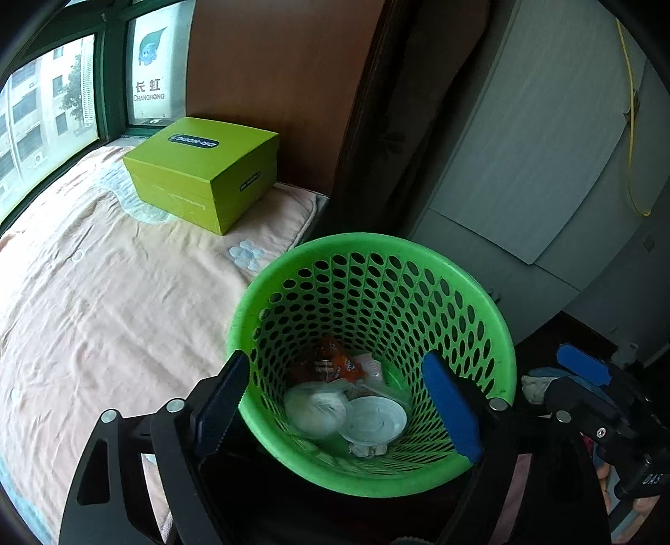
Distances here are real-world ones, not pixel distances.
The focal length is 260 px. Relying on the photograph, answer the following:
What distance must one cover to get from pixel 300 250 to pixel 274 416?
0.559ft

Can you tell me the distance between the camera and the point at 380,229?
80.6cm

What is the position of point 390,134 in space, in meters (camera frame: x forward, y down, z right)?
(0.565, -0.382, 0.143)

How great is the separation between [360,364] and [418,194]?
474 millimetres

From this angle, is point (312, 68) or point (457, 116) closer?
point (312, 68)

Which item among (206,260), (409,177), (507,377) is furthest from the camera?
(409,177)

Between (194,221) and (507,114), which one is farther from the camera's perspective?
(507,114)

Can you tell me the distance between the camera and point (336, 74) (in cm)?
25.0

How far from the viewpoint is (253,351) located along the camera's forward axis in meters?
0.228

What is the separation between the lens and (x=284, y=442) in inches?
5.92

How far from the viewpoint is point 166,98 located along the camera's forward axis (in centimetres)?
60.1

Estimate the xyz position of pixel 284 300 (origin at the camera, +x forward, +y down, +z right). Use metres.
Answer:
(0.283, 0.017, -0.054)

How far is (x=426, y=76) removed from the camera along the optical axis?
0.423m

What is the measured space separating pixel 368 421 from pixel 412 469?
153mm

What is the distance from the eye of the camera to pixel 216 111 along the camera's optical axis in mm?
319

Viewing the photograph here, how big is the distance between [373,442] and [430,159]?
63.1 cm

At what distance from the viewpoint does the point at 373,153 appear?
615mm

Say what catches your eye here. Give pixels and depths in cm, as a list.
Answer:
- green basket (508, 356): 20.0 cm
